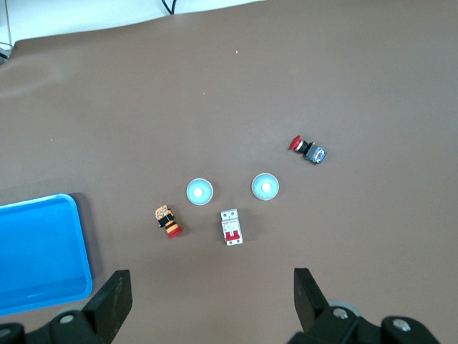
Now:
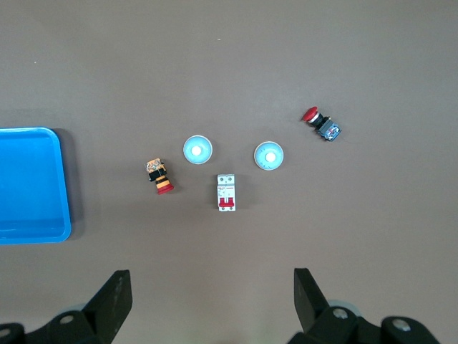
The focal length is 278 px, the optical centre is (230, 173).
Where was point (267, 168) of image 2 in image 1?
[265, 198]
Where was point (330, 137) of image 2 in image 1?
[317, 160]
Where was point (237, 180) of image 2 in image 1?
[239, 214]
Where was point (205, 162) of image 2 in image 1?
[207, 202]
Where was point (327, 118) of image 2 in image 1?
[311, 144]
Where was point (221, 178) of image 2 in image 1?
[224, 214]
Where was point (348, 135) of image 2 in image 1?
[334, 156]
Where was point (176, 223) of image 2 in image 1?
[190, 264]
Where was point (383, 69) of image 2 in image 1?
[352, 93]
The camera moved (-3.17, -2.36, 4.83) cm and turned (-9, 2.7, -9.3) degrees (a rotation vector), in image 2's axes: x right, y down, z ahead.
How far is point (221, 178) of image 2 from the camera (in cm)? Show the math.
In image 1: (224, 214)
Lens distortion: small
With the camera's turn undone = (224, 214) rotated by (9, -2.7, 9.3) degrees = (208, 168)
Parallax in x = 208 − 221 = -13 px
Pixels from centre = 208 − 230 = -22 px
Depth = (focal length × move right − pixels from centre × move ahead) ÷ parallax = (278 × (-3.17) − (-22) × 4.83) ÷ (-13) = (-881.26 − (-106.26)) ÷ (-13) = -775 ÷ (-13) = 59.6 cm
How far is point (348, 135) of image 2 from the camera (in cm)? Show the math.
In image 1: (334, 156)
Lens distortion: small
With the camera's turn undone = (334, 156) rotated by (9, -2.7, 9.3) degrees = (326, 128)
Parallax in x = 326 − 348 = -22 px
Pixels from centre = 326 − 230 = 96 px
Depth = (focal length × move right − pixels from centre × move ahead) ÷ parallax = (278 × (-3.17) − 96 × 4.83) ÷ (-22) = (-881.26 − 463.68) ÷ (-22) = -1344.94 ÷ (-22) = 61.1 cm
